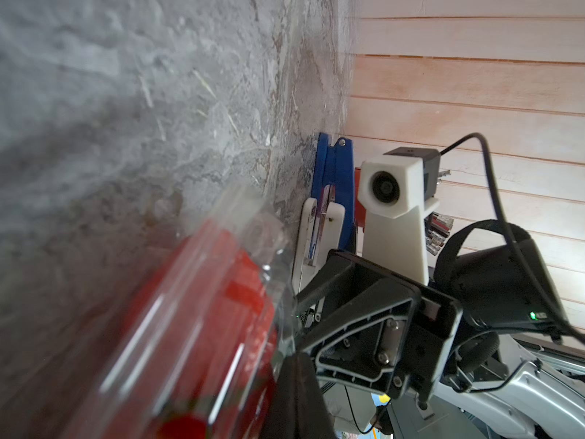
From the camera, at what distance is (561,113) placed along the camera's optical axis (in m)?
0.402

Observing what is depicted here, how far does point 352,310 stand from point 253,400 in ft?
0.269

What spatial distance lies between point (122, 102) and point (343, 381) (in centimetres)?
16.2

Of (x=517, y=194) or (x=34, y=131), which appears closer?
(x=34, y=131)

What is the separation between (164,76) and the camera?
65 mm

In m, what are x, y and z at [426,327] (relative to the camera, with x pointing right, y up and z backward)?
(0.087, -0.066, -0.156)

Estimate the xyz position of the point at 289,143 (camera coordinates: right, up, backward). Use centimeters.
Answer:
(-0.2, 4.8, -16.7)

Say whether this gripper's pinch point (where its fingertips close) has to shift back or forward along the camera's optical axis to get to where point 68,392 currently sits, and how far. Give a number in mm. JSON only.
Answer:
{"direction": "back", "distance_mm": 39}

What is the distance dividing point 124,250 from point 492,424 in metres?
0.519

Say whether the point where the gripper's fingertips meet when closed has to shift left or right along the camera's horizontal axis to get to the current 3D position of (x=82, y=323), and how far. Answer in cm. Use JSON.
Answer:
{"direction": "left", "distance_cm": 4.9}

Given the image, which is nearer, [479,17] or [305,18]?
[305,18]

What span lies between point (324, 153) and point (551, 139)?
1.507 ft

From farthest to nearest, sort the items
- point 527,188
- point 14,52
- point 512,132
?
1. point 527,188
2. point 512,132
3. point 14,52

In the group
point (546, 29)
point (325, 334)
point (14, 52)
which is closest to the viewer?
point (14, 52)

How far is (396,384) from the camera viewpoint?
0.511ft

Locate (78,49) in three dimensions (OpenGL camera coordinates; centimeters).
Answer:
(-3.9, 2.9, -4.7)

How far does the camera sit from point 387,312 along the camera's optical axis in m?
0.145

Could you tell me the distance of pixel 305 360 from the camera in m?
0.087

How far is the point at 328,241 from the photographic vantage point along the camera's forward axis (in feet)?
0.720

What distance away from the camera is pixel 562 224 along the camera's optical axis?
477 millimetres

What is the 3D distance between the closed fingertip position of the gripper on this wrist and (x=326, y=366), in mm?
56

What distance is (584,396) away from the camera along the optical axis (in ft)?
0.948

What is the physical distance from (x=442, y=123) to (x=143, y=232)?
539 millimetres

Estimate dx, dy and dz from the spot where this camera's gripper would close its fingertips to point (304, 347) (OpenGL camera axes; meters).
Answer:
(0.004, -0.011, -0.034)

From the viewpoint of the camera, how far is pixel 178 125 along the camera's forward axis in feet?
0.238

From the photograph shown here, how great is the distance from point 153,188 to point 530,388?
0.424 m
